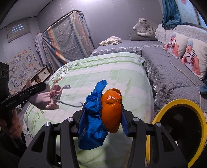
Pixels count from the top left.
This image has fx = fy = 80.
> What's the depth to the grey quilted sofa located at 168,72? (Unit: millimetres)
466 mm
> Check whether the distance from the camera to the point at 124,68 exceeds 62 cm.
Nope
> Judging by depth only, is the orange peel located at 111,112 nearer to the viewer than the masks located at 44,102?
Yep
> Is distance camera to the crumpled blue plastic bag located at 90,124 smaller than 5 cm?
Nope
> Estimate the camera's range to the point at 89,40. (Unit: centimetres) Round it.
188 cm
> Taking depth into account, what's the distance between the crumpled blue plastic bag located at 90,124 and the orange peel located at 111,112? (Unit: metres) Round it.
0.03 m
